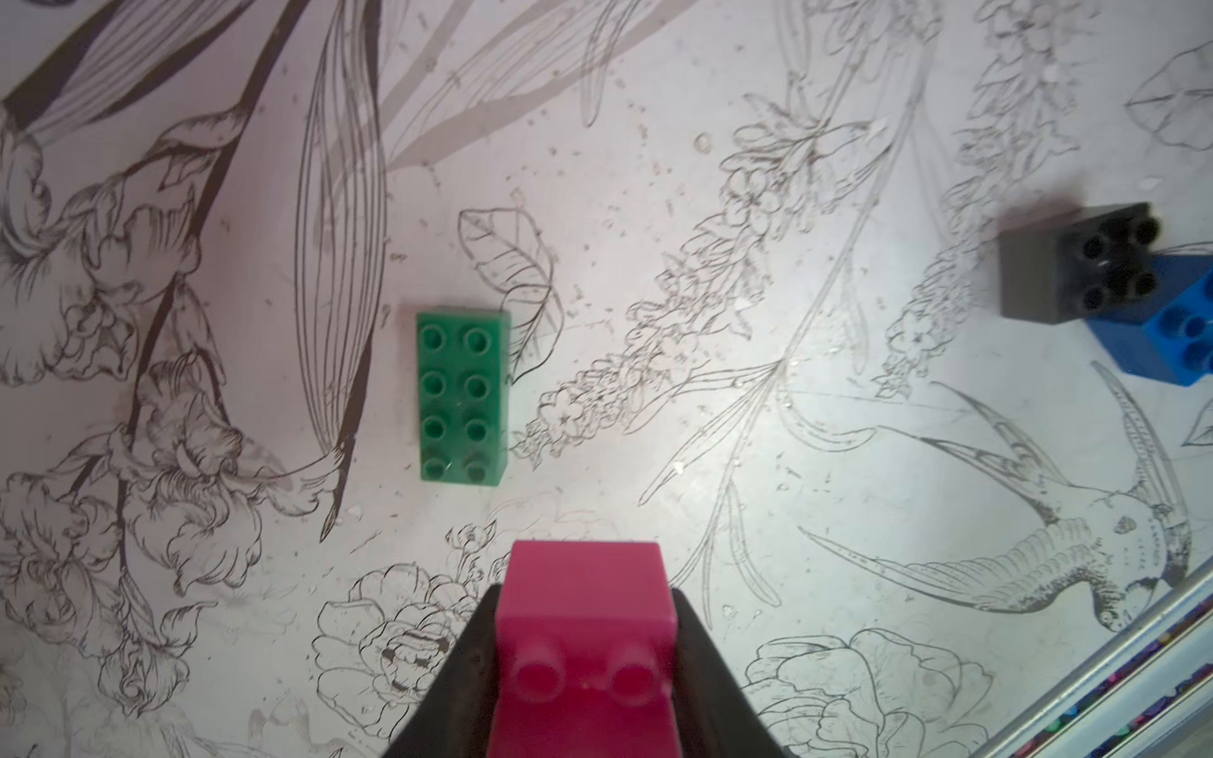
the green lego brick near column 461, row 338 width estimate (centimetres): 3.3
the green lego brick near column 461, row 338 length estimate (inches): 2.5
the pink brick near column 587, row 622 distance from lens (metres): 0.073
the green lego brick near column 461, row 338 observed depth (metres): 0.156
